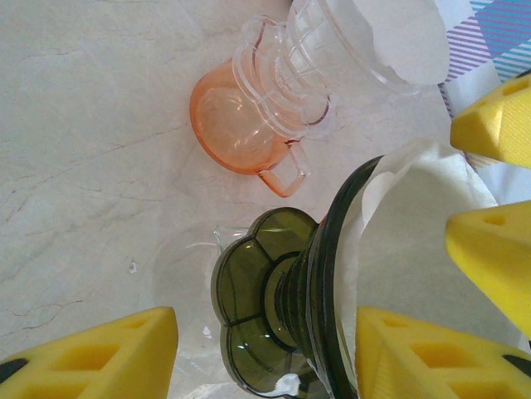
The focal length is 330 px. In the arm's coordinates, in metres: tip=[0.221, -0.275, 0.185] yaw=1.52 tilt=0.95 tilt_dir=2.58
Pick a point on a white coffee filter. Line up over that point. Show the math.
White coffee filter: pixel (415, 216)
Spot straight below the gripper: (124, 318)
Gap right in the picture ≈ 0.066 m
Gap up in the picture ≈ 0.039 m
Picture right, in the arm's axes = (cos(yaw), sin(yaw)) = (cos(1.52), sin(1.52)) = (0.051, 0.999)
Picture up, in the arm's axes = (-sin(yaw), cos(yaw)) = (-0.999, 0.051)
Move = gap right × picture right + gap up × picture up = 0.066 × (0.051, 0.999) + 0.039 × (-0.999, 0.051) = (-0.036, 0.068) m
Target = tip + move = (0.221, -0.275) + (-0.036, 0.068) = (0.185, -0.207) m
Length of the move = √((-0.036)² + 0.068²) = 0.077 m
Lined up to begin with (within 0.02 m)? 0.077 ≥ 0.02, so no
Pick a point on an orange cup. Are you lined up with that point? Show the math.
Orange cup: pixel (228, 120)
Spot straight below the gripper: (124, 318)
Gap right in the picture ≈ 0.068 m
Gap up in the picture ≈ 0.173 m
Picture right, in the arm's axes = (cos(yaw), sin(yaw)) = (cos(1.52), sin(1.52)) = (0.051, 0.999)
Picture up, in the arm's axes = (-sin(yaw), cos(yaw)) = (-0.999, 0.051)
Move = gap right × picture right + gap up × picture up = 0.068 × (0.051, 0.999) + 0.173 × (-0.999, 0.051) = (-0.169, 0.077) m
Target = tip + move = (0.221, -0.275) + (-0.169, 0.077) = (0.052, -0.198) m
Length of the move = √((-0.169)² + 0.077²) = 0.186 m
Lined up (within 0.02 m)? 0.186 ≥ 0.02, so no
